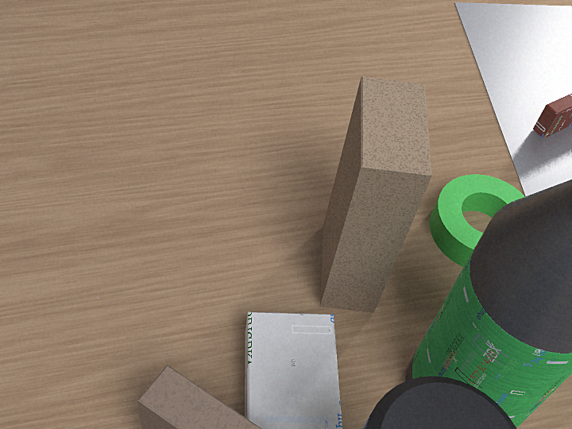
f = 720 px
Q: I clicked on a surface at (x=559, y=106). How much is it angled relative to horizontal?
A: 2°
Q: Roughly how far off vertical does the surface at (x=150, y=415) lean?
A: 0°
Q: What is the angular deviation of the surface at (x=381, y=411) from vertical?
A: 46°
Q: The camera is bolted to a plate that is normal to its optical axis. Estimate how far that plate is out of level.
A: 37°
